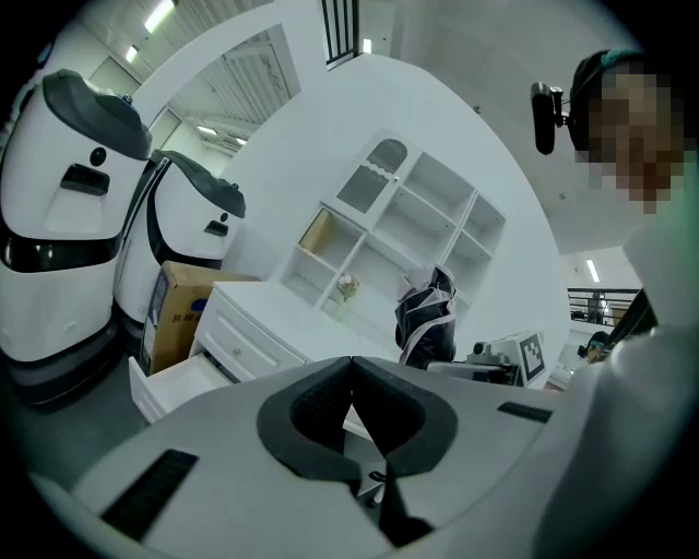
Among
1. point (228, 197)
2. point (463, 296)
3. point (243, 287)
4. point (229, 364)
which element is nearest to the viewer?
point (229, 364)

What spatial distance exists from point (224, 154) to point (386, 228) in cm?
600.2

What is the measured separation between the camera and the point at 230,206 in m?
0.764

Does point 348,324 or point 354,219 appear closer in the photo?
point 354,219

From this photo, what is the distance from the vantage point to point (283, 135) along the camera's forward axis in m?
1.160

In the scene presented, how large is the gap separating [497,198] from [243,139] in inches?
207.18

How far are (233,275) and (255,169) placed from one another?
0.992 metres

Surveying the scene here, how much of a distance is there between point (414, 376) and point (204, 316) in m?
0.690

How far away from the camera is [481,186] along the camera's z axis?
110.5 cm

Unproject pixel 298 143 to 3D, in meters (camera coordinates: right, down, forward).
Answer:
(-0.443, -1.143, 1.149)

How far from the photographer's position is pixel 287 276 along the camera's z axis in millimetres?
1002

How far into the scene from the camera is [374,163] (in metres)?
0.850

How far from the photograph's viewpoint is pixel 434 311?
0.616 feet

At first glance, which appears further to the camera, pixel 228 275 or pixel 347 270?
pixel 347 270

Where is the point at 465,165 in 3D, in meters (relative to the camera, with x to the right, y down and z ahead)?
(1.009, -0.983, 1.110)

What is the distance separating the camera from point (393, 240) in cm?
109.7

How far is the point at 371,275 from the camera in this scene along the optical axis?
108.9 centimetres

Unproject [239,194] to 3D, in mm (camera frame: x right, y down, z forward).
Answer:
(-634, -472, 783)

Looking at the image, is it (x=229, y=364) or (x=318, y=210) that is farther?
(x=318, y=210)

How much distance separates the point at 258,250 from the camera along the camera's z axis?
1.136 metres

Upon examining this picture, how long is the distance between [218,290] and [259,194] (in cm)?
102.1

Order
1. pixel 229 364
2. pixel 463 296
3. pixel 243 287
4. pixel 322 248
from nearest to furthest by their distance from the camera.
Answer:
pixel 229 364, pixel 243 287, pixel 463 296, pixel 322 248

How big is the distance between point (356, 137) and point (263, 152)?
2.700 ft
